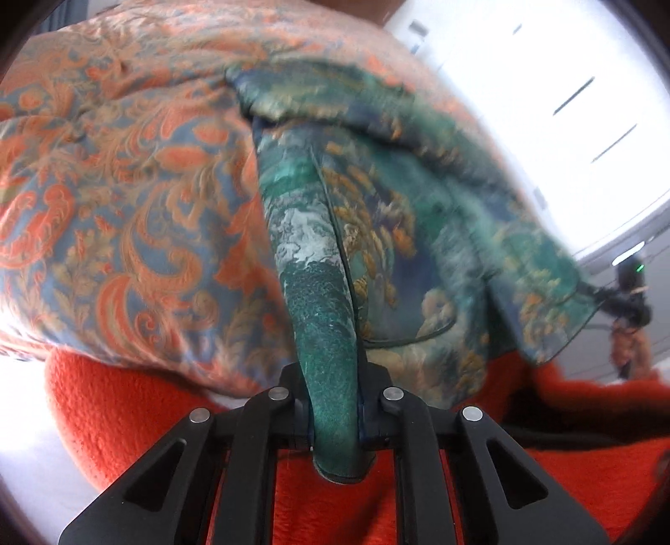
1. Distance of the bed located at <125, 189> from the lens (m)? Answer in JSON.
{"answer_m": 0.167}
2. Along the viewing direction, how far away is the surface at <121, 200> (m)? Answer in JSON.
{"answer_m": 0.163}
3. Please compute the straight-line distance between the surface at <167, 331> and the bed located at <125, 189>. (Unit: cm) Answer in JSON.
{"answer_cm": 14.3}
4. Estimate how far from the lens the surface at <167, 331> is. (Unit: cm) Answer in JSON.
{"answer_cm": 13.7}
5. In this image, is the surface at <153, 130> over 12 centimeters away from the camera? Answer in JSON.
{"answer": true}
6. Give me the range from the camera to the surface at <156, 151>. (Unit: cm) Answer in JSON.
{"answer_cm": 19.0}
